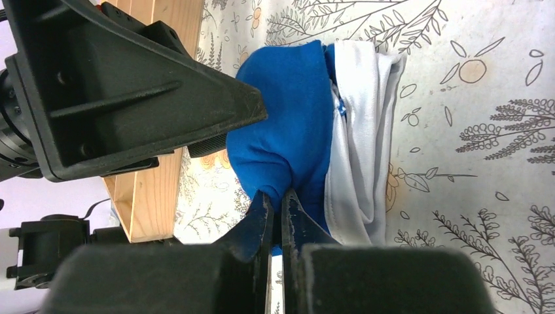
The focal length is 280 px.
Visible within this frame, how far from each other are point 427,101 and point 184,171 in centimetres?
27.5

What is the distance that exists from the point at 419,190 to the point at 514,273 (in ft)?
0.138

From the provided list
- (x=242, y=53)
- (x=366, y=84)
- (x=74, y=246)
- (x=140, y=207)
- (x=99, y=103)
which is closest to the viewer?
(x=99, y=103)

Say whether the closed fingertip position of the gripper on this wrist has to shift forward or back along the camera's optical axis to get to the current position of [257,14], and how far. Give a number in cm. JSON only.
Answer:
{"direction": "forward", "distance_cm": 7.4}

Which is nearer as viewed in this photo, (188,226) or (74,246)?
(188,226)

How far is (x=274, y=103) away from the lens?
0.135 m

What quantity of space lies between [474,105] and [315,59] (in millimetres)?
69

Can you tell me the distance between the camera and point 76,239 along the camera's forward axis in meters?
0.379

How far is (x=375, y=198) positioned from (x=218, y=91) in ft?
0.278

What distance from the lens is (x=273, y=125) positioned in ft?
0.438

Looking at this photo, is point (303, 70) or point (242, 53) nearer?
point (303, 70)

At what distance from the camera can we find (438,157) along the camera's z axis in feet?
0.385

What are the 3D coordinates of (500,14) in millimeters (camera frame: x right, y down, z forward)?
(80, -54, 102)

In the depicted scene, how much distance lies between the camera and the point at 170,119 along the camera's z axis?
0.372ft

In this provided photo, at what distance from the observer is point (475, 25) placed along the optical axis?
0.355ft

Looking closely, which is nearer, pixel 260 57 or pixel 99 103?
pixel 99 103

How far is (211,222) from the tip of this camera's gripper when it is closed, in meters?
0.146

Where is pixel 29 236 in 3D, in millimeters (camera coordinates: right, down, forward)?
(-306, 93, 341)

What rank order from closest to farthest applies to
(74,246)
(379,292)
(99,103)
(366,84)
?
(379,292) → (99,103) → (366,84) → (74,246)

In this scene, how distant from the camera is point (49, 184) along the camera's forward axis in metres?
0.601

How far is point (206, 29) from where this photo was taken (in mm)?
296

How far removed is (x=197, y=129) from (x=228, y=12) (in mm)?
194

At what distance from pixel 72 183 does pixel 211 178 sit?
53.3 centimetres

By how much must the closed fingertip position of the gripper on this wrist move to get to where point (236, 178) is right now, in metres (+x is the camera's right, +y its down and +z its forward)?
(-0.036, -0.002, 0.091)

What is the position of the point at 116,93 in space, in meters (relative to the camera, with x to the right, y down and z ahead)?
(-0.067, -0.027, 0.115)

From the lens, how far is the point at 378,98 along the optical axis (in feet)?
0.428

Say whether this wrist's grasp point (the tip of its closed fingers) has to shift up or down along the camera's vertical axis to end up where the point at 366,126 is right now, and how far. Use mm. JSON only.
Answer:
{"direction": "up", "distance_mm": 34}
